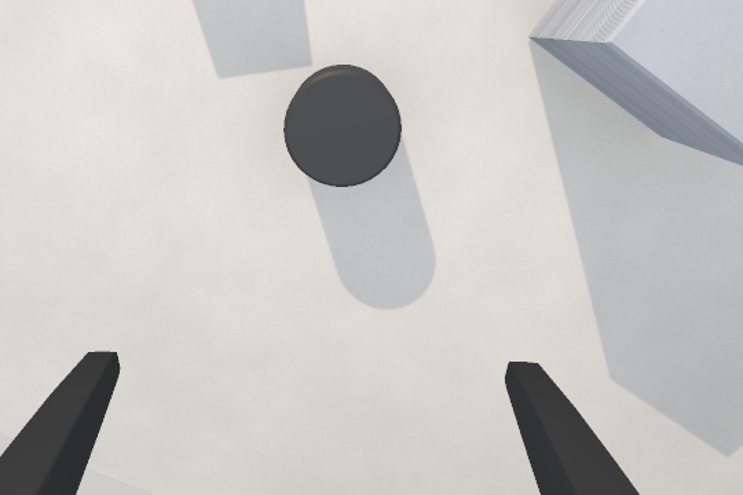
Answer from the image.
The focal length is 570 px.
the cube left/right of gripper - right
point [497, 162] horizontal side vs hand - right
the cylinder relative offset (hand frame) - right: 8mm, up: 29mm, forward: 69mm
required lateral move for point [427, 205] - right
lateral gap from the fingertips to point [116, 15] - left: 66mm
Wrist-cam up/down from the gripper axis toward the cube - up
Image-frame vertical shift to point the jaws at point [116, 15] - up
